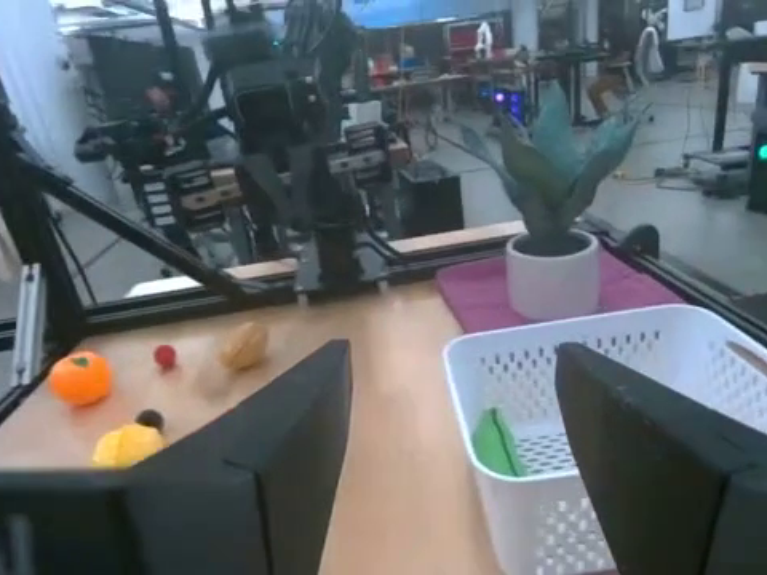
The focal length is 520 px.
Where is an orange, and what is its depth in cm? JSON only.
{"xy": [80, 372], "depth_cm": 51.0}
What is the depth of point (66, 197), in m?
0.62
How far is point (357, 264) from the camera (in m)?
0.70
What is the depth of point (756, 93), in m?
3.52
